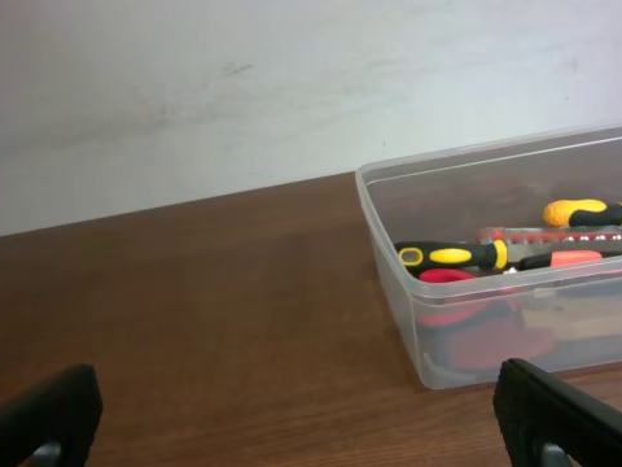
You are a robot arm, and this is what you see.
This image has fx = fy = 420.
far object point x=86, y=359 vs point x=384, y=82 ... point x=384, y=82
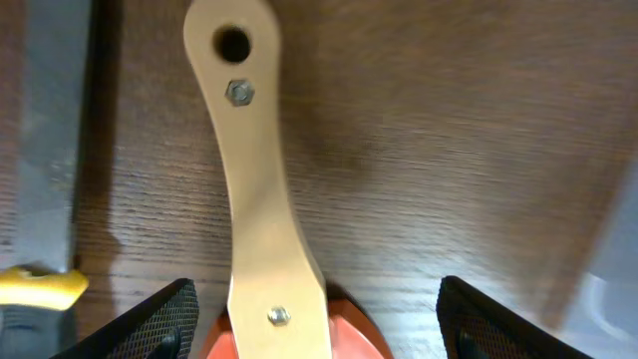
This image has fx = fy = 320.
far object point x=185, y=131 vs point x=416, y=337 ... point x=416, y=337
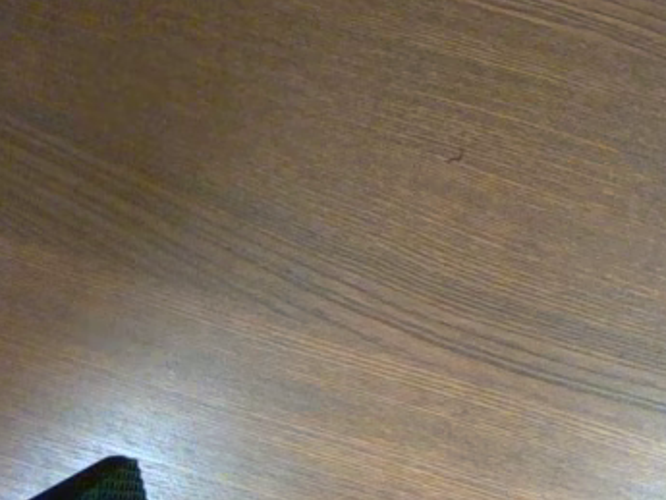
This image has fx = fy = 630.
far object point x=628, y=468 vs point x=149, y=354 ... point x=149, y=354
